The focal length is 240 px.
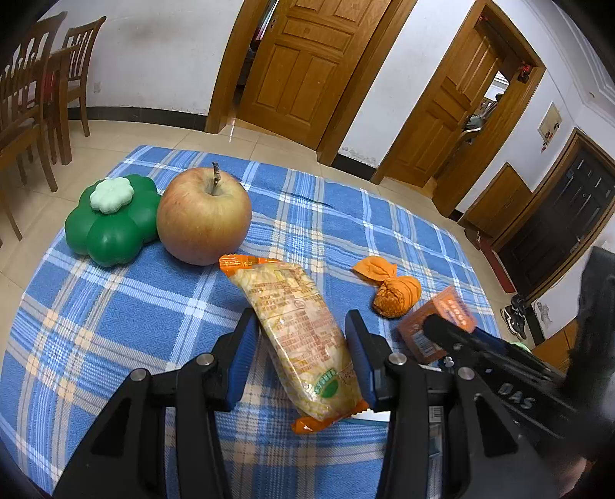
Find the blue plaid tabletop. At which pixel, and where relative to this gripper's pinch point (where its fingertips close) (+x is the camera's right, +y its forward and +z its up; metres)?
(127, 307), offset (-0.115, -0.011, 0.000)

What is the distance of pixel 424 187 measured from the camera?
2.374 m

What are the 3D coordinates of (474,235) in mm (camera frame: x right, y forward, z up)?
(1769, 1995, 192)

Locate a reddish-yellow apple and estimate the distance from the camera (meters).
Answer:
[204, 215], 0.130 meters

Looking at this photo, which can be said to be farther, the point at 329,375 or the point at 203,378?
the point at 329,375

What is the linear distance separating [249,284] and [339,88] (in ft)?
5.996

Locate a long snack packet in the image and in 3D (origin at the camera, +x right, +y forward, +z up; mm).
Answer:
(300,338), at (-2, 104, -39)

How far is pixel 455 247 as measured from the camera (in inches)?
13.92

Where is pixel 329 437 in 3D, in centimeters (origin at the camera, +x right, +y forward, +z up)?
(1.6, 11.4, -11.5)

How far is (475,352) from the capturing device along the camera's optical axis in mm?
99

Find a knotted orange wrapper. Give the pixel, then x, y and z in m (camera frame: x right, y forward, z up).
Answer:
(392, 292), at (0.076, 0.192, -0.033)

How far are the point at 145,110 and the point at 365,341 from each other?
2020mm

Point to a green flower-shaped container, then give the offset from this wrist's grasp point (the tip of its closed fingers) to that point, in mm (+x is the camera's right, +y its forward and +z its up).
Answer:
(112,221), offset (-136, -5, 58)

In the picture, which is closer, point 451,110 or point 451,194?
point 451,110

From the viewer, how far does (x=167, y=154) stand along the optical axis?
24.0cm

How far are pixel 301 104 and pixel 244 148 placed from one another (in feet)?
2.016

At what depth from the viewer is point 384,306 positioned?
190 millimetres

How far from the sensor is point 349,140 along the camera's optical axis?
155.9cm

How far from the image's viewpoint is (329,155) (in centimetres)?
166.1

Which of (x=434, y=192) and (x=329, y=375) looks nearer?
(x=329, y=375)

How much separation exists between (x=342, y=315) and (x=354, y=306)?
0.017 metres

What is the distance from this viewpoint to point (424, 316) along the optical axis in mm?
161
